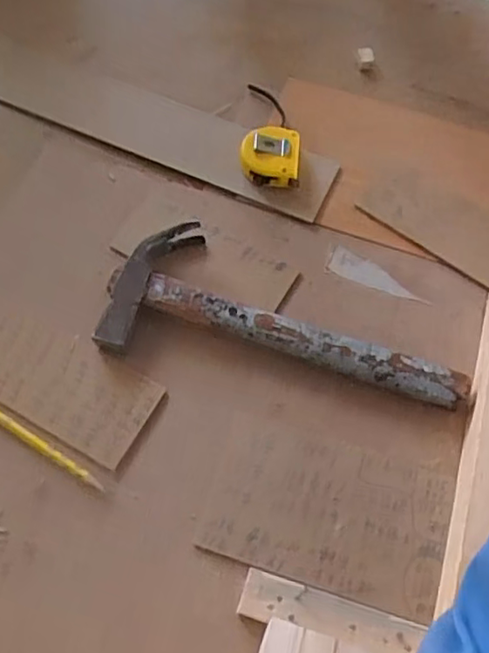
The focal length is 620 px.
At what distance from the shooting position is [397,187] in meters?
0.57

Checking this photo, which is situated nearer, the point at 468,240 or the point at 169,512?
the point at 169,512

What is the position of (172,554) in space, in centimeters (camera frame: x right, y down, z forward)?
(-5.1, 16.1, 44.1)

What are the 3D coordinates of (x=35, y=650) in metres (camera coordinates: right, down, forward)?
(-0.137, 0.212, 0.412)

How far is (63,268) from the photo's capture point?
532 millimetres

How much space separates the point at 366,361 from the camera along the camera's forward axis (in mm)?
485

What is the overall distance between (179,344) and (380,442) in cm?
17.3

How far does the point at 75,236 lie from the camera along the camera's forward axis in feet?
1.78

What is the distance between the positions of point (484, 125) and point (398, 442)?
344mm

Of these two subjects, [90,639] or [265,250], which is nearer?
[90,639]

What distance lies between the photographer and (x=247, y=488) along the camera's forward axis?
0.46m

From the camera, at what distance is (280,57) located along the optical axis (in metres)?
0.61

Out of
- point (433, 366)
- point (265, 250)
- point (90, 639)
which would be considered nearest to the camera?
point (90, 639)

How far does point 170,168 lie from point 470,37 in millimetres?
364

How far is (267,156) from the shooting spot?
0.54 metres

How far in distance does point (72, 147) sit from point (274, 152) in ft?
0.61

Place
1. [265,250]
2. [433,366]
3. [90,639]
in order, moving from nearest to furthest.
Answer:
[90,639], [433,366], [265,250]

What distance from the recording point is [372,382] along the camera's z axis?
0.49 m

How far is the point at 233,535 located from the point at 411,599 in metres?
0.13

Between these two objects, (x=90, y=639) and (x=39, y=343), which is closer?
(x=90, y=639)

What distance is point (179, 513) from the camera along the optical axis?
452 mm

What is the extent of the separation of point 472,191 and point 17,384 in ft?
1.42

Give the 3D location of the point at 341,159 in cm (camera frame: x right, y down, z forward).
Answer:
(9.1, -15.7, 58.1)
